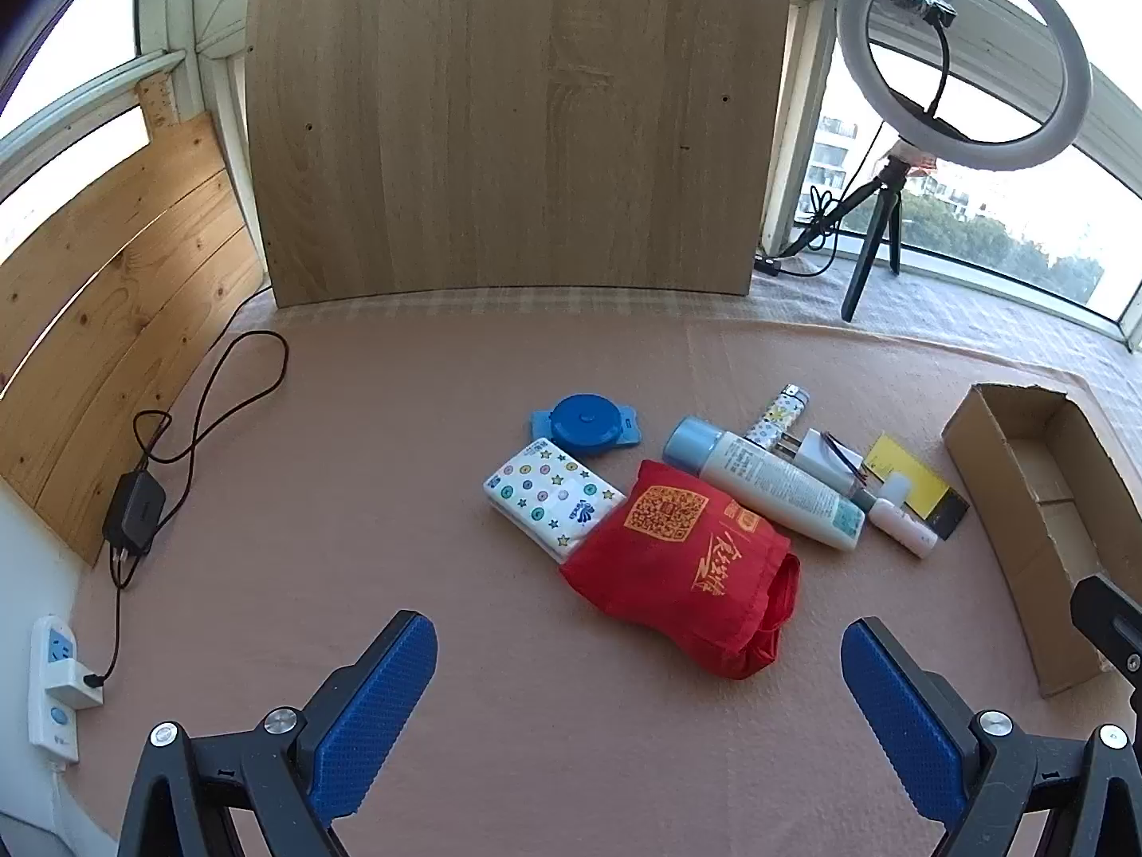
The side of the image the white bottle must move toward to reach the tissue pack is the left.
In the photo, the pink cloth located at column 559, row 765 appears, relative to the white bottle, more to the left.
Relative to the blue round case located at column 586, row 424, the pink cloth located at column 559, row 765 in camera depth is closer.
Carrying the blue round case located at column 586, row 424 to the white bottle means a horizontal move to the right in the frame.
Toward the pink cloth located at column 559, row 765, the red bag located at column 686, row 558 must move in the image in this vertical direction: down.
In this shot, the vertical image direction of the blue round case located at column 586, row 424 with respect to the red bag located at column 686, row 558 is up.
